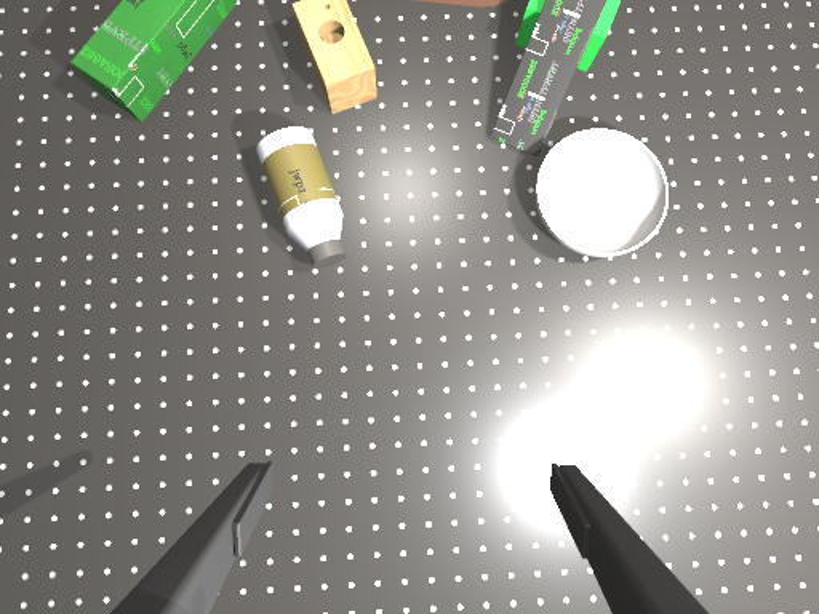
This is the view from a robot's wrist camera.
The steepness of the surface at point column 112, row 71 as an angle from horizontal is 1 deg.
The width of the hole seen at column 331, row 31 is 22 mm.
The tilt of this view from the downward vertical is 9 deg.
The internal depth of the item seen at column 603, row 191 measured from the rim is 33 mm.
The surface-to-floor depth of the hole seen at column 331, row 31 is 17 mm.
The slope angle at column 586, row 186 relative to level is 2 deg.
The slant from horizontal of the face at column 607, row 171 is 27 deg.
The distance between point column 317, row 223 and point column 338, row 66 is 133 mm.
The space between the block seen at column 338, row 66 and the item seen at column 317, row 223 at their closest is 33 mm.
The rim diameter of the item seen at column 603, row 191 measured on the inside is 105 mm.
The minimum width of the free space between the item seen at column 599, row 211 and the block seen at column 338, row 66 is 159 mm.
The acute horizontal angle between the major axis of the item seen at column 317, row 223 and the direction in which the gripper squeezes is 68 deg.
